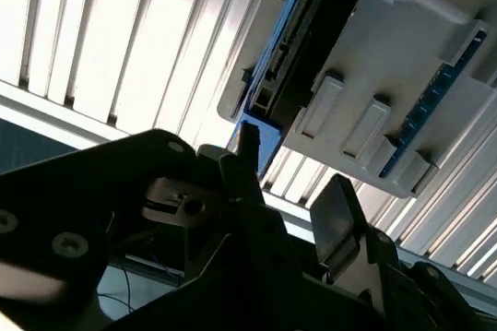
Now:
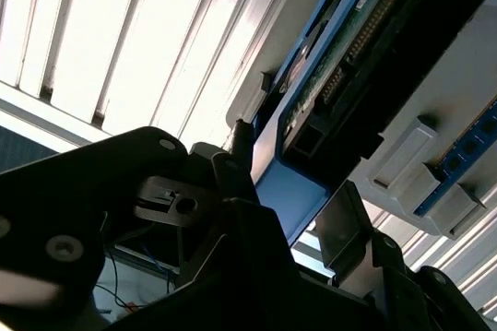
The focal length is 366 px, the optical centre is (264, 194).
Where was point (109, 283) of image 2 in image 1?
[122, 294]
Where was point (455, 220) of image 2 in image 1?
[414, 180]
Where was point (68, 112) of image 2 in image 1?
[87, 114]
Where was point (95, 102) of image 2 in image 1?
[109, 105]
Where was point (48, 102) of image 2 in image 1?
[70, 108]
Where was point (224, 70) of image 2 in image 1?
[212, 70]
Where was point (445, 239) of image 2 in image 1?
[413, 202]
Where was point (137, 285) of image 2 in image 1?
[148, 293]
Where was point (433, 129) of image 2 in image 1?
[387, 104]
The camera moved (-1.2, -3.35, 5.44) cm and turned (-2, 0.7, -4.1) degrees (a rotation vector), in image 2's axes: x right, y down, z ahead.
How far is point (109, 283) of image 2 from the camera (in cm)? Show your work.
In image 1: (122, 294)
Lens distortion: small
Corrected for the turn = (122, 294) rotated by (2, -0.7, 4.1) degrees = (112, 270)
Parallax in y = 270 - 283 = -13 px
Pixels from centre = 270 - 194 = 76 px
Depth = (focal length * move down - pixels from centre * move ahead) / parallax = (366 * (-3.35) - 76 * 5.44) / (-13) = (-1226.1 - 413.44) / (-13) = -1639.54 / (-13) = 126.1 cm
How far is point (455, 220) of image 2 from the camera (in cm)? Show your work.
In image 1: (414, 180)
Lens distortion: small
Corrected for the turn = (414, 180) rotated by (2, -0.7, 4.1) degrees = (410, 178)
Parallax in x = 410 - 455 = -45 px
Pixels from centre = 410 - 264 = 146 px
Depth = (focal length * move right - pixels from centre * move ahead) / parallax = (366 * (-1.2) - 146 * 5.44) / (-45) = (-439.2 - 794.24) / (-45) = -1233.44 / (-45) = 27.4 cm
